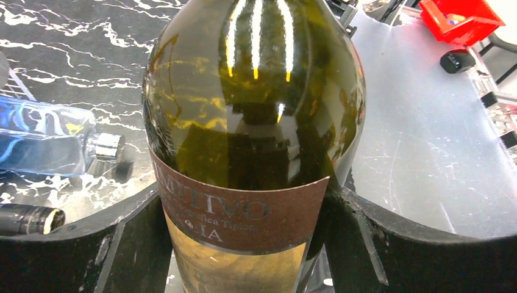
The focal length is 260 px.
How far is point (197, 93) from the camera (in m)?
0.070
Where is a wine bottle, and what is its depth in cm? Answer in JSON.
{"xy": [253, 83], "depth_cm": 6.8}
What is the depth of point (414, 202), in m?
0.427
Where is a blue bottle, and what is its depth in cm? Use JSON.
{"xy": [52, 141], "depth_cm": 26.7}
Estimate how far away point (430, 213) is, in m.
0.424
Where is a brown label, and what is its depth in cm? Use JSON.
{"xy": [244, 222], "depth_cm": 8.2}
